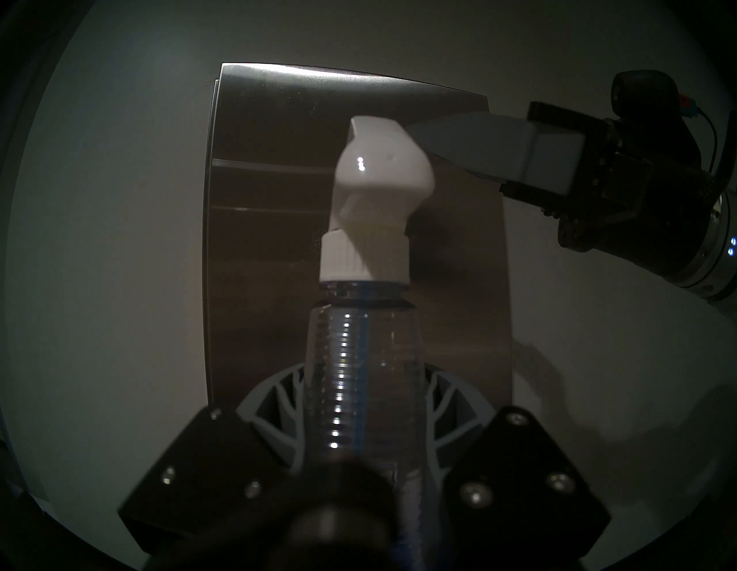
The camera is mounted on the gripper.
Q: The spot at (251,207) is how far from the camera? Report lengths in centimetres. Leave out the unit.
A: 24.1
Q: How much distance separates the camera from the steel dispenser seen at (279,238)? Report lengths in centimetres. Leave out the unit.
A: 24.6
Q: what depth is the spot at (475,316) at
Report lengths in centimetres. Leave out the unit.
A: 29.2
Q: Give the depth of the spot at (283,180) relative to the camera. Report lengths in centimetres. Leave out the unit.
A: 24.9
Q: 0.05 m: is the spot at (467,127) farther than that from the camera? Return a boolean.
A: True
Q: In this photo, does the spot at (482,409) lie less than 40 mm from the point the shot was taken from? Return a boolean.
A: False
